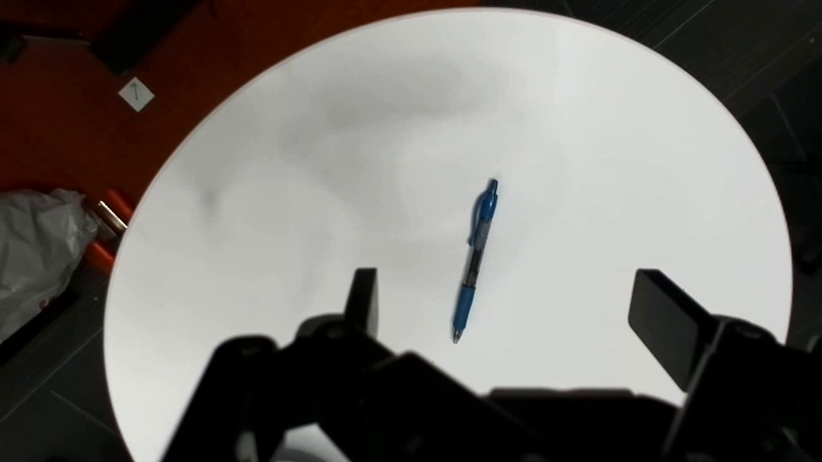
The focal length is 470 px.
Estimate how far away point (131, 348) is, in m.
0.38
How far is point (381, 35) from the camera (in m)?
0.32
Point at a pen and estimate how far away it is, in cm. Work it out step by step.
Pixel: (474, 263)
Endpoints: (452, 339), (491, 178)
Size in pixels = √((491 − 452)² + (339 − 178)²) = 166 px
Actual size ≈ 13.9 cm
Distance from the camera = focal length × actual size / size in pixels = 470 × 13.9 / 166 = 39.4 cm
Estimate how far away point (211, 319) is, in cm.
37.7
